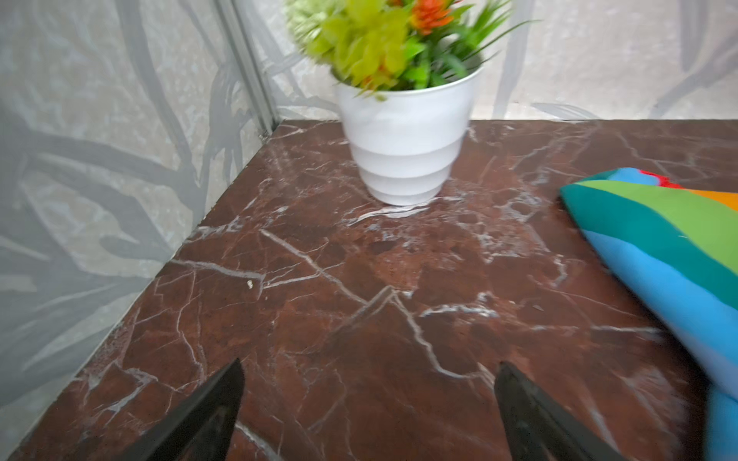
Question: The potted plant located at [403, 139] from the rainbow sleeve located at [658, 239], distance, in cm?
Answer: 19 cm

Question: which is deeper point [399, 205] or the rainbow sleeve located at [658, 239]
Answer: point [399, 205]

Question: Camera distance of the potted plant located at [403, 139], in cm?
Answer: 20 cm

Question: For the log: distance between point [218, 434] and point [300, 159], in cm?
Answer: 31 cm

